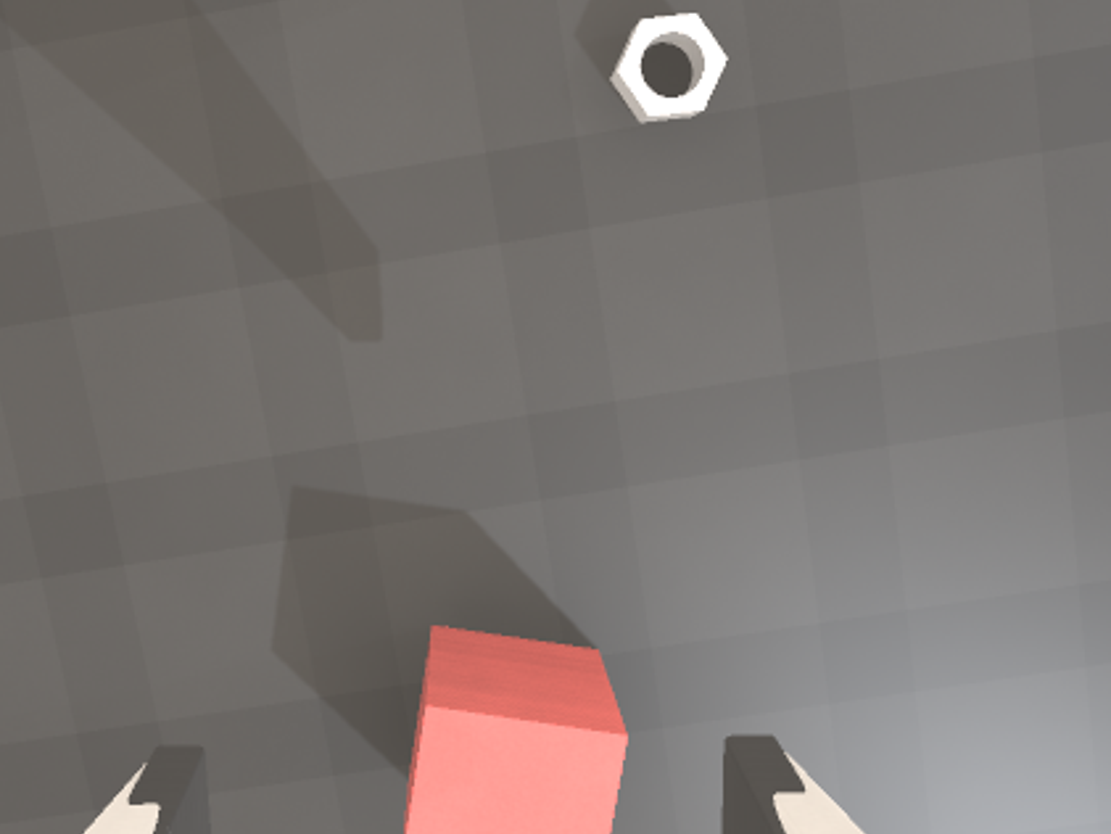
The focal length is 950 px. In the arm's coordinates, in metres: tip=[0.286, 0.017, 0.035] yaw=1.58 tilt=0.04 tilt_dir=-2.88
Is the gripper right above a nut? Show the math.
Nut: at (690, 46)
Spot straight below the gripper: (463, 600)
Offset right in the picture ≈ 0.041 m
Offset up in the picture ≈ 0.101 m
Picture right, in the arm's axes = (cos(yaw), sin(yaw)) = (cos(1.58), sin(1.58)) = (-0.009, 1.000)
Picture up, in the arm's axes = (-sin(yaw), cos(yaw)) = (-1.000, -0.009)
Move = offset right * picture right + offset up * picture up = 0.041 * (-0.009, 1.000) + 0.101 * (-1.000, -0.009) = (-0.101, 0.040) m
Goal = tip + move = (0.286, 0.017) + (-0.101, 0.040) = (0.185, 0.057) m
Length of the move = sqrt((-0.101)^2 + 0.040^2) = 0.109 m
Lined up (within 0.02 m)? 0.109 >= 0.02, so no
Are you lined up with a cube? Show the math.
Cube: at (513, 774)
Spot straight below the gripper: (463, 600)
Offset right in the picture ≈ 0.007 m
Offset up in the picture ≈ -0.016 m
Picture right, in the arm's axes = (cos(yaw), sin(yaw)) = (cos(1.58), sin(1.58)) = (-0.009, 1.000)
Picture up, in the arm's axes = (-sin(yaw), cos(yaw)) = (-1.000, -0.009)
Move = offset right * picture right + offset up * picture up = 0.007 * (-0.009, 1.000) + (-0.016) * (-1.000, -0.009) = (0.016, 0.007) m
Goal = tip + move = (0.286, 0.017) + (0.016, 0.007) = (0.302, 0.024) m
Length of the move = sqrt(0.016^2 + 0.007^2) = 0.017 m
Lined up (within 0.02 m)? 0.017 < 0.02, so yes
